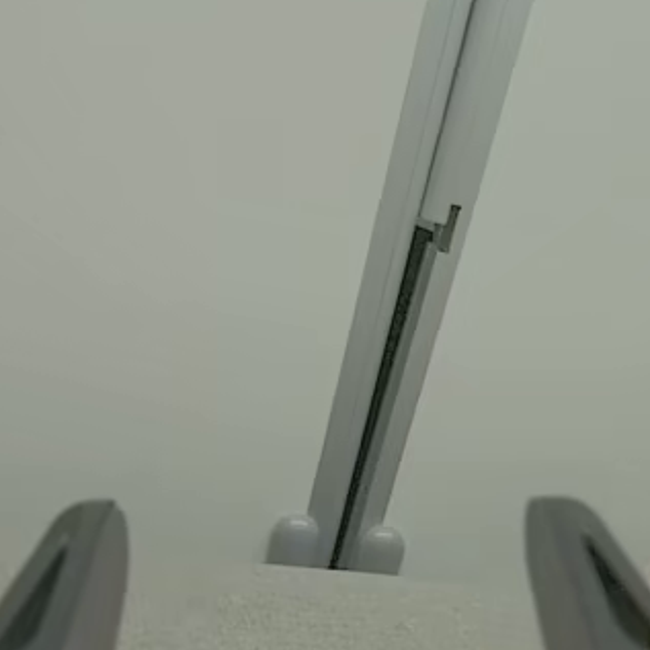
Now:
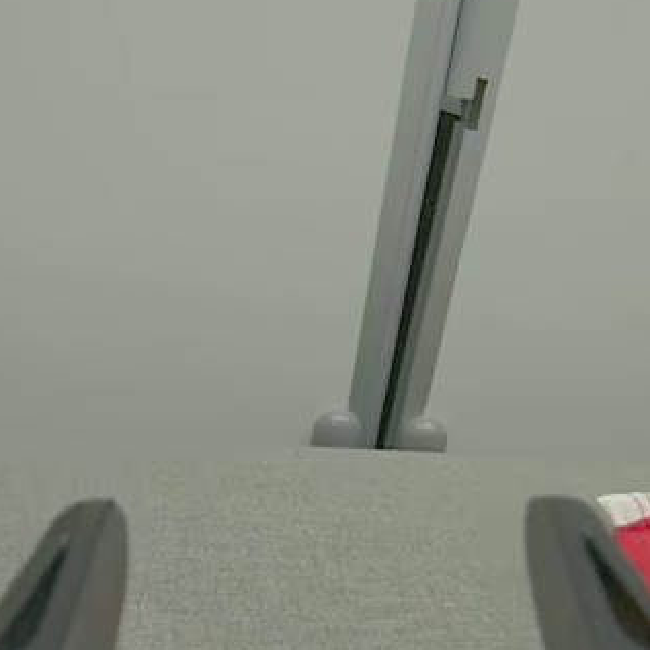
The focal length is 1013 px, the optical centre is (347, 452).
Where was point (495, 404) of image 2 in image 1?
[453, 517]
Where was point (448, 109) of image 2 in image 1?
[423, 226]
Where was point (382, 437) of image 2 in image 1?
[338, 555]
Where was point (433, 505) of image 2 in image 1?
[390, 638]
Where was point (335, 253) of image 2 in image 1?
[304, 361]
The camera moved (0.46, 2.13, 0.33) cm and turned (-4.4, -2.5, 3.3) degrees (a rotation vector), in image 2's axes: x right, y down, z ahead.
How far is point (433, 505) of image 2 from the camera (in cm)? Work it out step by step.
Same point in image 1: (390, 638)
Lens distortion: small
Without the rotation = (390, 638) rotated by (4.4, 2.5, -3.3) degrees = (442, 555)
Parallax in y = 555 - 505 = 50 px
Pixels from centre = 555 - 452 = 103 px
Depth = (focal length × move down - pixels from centre × move ahead) / parallax = (1013 × 2.13 - 103 × 0.33) / 50 = (2157.69 - 33.99) / 50 = 2123.7 / 50 = 42.5 cm
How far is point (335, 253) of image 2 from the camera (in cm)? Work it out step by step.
Same point in image 1: (304, 361)
Lens distortion: small
Without the rotation = (304, 361) rotated by (4.4, 2.5, -3.3) degrees = (341, 283)
Parallax in y = 283 - 253 = 30 px
Pixels from centre = 283 - 452 = -169 px
Depth = (focal length × move down - pixels from centre × move ahead) / parallax = (1013 × 2.13 - (-169) × 0.33) / 30 = (2157.69 - (-55.77)) / 30 = 2213.46 / 30 = 73.8 cm
